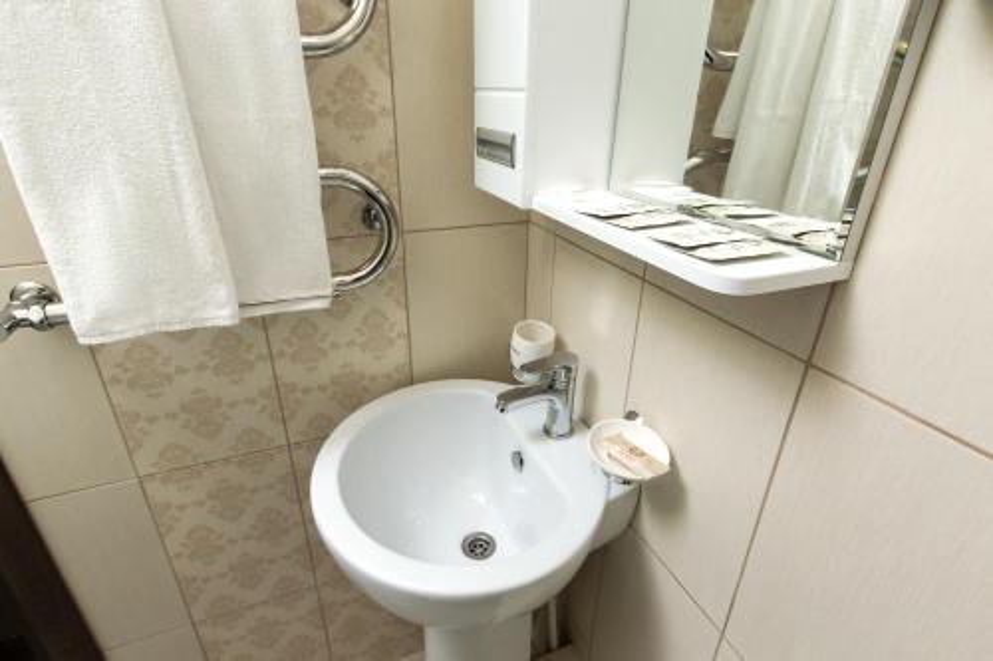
what is distance of the spot at (294, 96) to the camera
Answer in a sentence.
From where the picture was taken, the spot at (294, 96) is about 67 centimetres away.
What's the z-distance of the spot at (825, 201) from the camera? Answer in a sentence.
Along the camera's viewing axis, the spot at (825, 201) is 53 centimetres out.
Give me the depth of the soap dish holder seen at (634, 437). Answer in a sentence.
The image puts the soap dish holder seen at (634, 437) at a depth of 76 centimetres.
how much farther is the white plastic cup seen at (531, 346) compared to the spot at (988, 50)
Answer in a sentence.
The distance from the camera to the white plastic cup seen at (531, 346) exceeds that to the spot at (988, 50) by 45 centimetres.
Tell me the distance from the viewpoint to the spot at (183, 261). Answer in a sentence.
The depth of the spot at (183, 261) is 68 centimetres.
